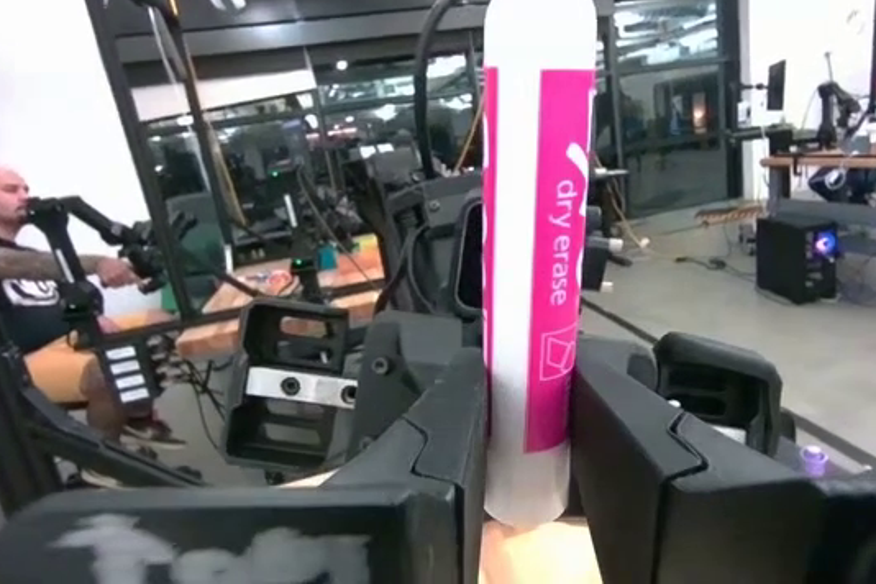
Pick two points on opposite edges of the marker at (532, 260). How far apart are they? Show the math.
True size ≈ 1.6 cm
Edge pixels: (483, 259), (581, 261)
Size in the image = sqrt((581 - 483)^2 + (261 - 259)^2) = 98 px
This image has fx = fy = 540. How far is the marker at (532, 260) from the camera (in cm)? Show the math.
Distance from the camera = focal length * true size / size in the image = 540 * 1.6 / 98 = 8.8 cm
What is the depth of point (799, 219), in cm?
322.6
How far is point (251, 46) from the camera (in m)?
4.53
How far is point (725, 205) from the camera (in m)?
5.33
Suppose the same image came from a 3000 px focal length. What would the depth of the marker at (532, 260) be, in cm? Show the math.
Distance from the camera = focal length * true size / size in the image = 3000 * 1.6 / 98 = 49.0 cm
